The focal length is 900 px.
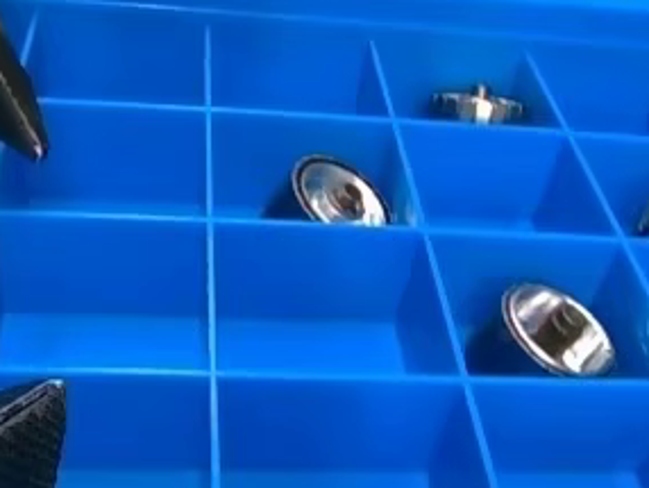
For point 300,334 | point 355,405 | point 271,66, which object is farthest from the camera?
point 271,66

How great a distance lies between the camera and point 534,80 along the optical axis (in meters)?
0.302

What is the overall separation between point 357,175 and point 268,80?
60 mm

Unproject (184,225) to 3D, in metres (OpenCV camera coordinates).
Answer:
(-0.034, -0.004, 0.217)

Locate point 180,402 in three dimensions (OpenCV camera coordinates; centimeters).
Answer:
(-3.0, 3.3, 18.5)

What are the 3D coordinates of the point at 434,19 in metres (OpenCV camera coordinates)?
(0.035, -0.072, 0.296)

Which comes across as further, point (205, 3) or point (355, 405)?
point (205, 3)

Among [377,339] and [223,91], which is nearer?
[377,339]

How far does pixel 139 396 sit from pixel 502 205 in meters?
0.145

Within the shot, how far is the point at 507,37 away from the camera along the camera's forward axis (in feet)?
0.998

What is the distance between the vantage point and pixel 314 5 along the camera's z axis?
0.287 m

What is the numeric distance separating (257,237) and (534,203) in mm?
104

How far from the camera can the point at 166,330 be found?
232 millimetres

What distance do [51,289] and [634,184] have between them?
0.584ft

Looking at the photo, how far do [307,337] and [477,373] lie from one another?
4.5 cm

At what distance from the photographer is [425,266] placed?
0.744 feet

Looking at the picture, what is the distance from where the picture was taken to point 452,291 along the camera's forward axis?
9.43 inches

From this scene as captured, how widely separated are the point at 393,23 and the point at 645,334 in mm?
129

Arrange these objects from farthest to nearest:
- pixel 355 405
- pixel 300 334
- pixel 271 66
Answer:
pixel 271 66
pixel 300 334
pixel 355 405

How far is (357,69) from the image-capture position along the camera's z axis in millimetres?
304

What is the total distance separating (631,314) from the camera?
0.233 meters

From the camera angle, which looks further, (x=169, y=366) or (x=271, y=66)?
(x=271, y=66)

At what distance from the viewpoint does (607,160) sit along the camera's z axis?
27.8 cm
